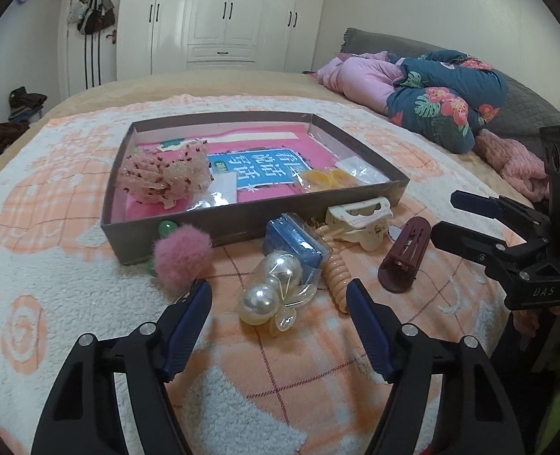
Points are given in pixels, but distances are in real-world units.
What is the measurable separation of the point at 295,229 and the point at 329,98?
0.846 m

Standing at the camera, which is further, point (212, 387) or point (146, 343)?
point (212, 387)

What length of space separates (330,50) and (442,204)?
9.076 ft

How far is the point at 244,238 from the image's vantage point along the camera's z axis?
17.3 centimetres

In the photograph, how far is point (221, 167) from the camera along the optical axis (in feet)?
0.816

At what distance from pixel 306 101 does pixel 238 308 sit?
26.22 inches

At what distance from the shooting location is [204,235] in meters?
0.134

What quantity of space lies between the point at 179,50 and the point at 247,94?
207.8cm

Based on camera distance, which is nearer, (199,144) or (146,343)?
(146,343)

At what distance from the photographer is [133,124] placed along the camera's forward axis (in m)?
0.252

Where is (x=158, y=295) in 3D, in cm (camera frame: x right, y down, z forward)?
(-7.6, 4.3, 12.6)

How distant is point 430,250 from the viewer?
0.196 meters

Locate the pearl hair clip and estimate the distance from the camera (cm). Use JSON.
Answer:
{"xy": [269, 295], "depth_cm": 11.5}

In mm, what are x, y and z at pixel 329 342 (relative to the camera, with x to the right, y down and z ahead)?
(30, 68, 122)

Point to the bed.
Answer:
(53, 250)

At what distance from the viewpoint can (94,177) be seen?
0.672ft

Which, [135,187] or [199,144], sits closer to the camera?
[135,187]

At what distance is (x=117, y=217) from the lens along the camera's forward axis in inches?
5.83

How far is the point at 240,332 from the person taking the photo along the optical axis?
12.1cm
